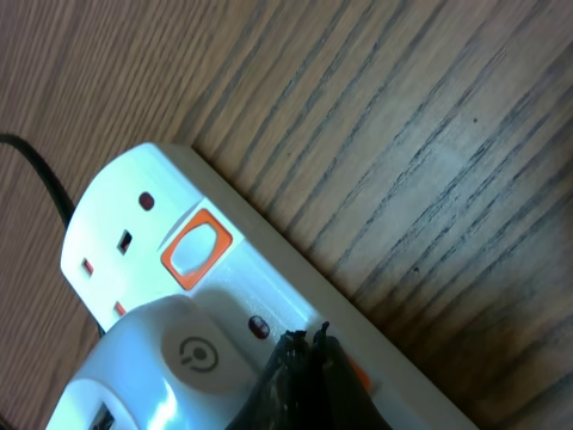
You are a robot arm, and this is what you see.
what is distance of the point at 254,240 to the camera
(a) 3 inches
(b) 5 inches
b
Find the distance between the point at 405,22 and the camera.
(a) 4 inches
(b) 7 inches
a
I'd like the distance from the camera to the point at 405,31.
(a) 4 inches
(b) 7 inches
a
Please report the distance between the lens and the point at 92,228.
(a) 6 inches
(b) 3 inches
a
